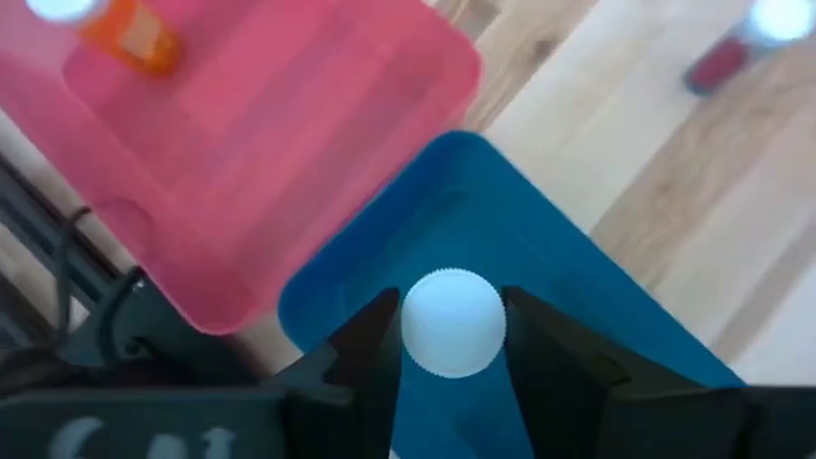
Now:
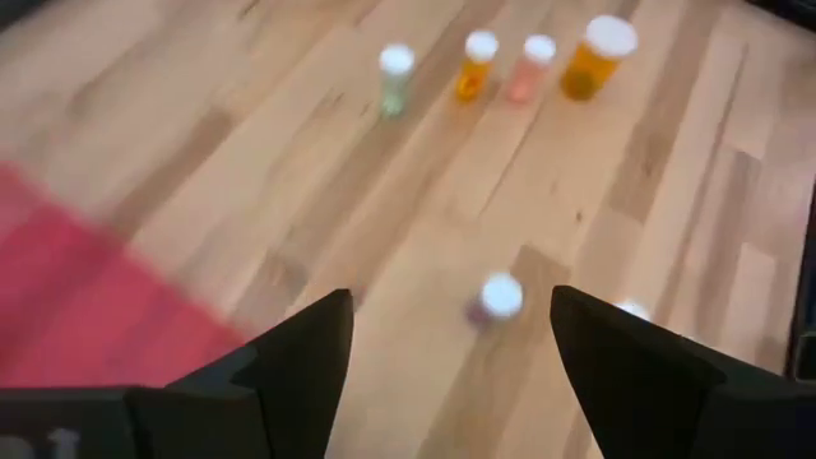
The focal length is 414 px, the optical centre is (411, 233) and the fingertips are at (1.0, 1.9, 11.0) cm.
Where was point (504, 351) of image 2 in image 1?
[730, 123]
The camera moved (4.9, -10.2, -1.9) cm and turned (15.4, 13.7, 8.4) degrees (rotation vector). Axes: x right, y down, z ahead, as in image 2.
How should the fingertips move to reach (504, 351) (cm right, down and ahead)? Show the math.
Match in image 1: (730, 123)
Lens distortion: small
Corrected for the turn = (730, 123) rotated by (-15.4, -13.7, -8.4) degrees = (577, 212)
Disparity in y = 212 - 351 = -139 px
Pixels from centre = 212 - 233 = -21 px
Depth = (focal length * move down - pixels from centre * move ahead) / disparity = (414 * (-10.2) - (-21) * (-1.9)) / (-139) = (-4222.8 - 39.9) / (-139) = -4262.7 / (-139) = 30.7 cm
Right of the camera = (x - centre x) * depth / focal length = (504 - 411) * 30.7 / 414 = 6.9 cm
Down from the camera = (y - centre y) * depth / focal length = (351 - 233) * 30.7 / 414 = 8.8 cm
From the fingertips = (right, down, depth) - fingertips = (6.9, 8.8, 30.7) - (1.0, 1.9, 11.0) = (5.9, 6.9, 19.7) cm
Between the fingers? no
